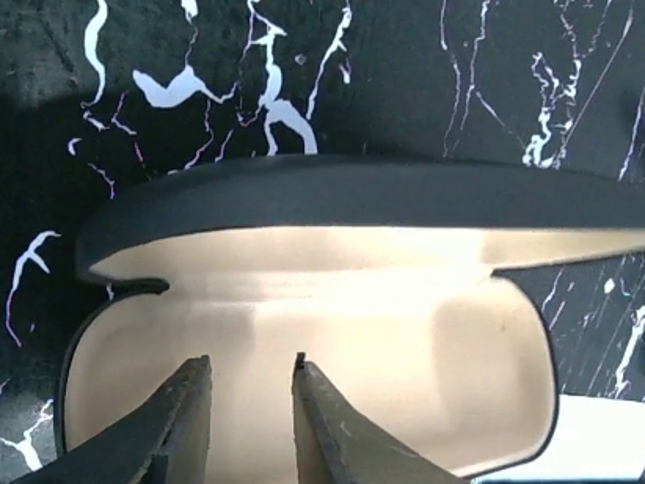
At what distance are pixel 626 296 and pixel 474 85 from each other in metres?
0.138

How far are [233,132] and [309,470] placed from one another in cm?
8.4

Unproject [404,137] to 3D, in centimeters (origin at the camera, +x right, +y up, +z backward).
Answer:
(2.3, 2.9, -18.1)

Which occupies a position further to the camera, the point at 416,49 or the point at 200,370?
the point at 416,49

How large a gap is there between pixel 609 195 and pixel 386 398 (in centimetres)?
9.0

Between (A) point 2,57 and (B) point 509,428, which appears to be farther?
(B) point 509,428

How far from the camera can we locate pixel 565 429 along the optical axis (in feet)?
0.916

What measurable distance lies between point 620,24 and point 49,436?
22.1 cm

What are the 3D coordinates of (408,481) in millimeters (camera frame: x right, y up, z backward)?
(11, -30, -76)

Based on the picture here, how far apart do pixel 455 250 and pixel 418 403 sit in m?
0.054

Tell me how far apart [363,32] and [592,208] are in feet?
0.251

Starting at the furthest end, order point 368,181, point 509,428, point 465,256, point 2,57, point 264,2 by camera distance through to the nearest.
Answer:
point 509,428 → point 465,256 → point 264,2 → point 2,57 → point 368,181

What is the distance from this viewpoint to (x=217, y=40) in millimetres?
142

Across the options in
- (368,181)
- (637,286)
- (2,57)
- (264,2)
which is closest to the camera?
(368,181)

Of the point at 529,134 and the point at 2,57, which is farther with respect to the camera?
the point at 529,134

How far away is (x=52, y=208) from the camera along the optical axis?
130 mm

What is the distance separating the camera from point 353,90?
167mm

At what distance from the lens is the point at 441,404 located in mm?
193

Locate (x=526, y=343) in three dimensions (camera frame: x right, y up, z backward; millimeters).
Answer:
(67, -34, -207)

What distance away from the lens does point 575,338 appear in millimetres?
262

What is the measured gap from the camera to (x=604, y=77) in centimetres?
22.5

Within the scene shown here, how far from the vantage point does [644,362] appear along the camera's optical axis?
30.2cm

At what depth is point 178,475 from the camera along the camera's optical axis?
85 millimetres
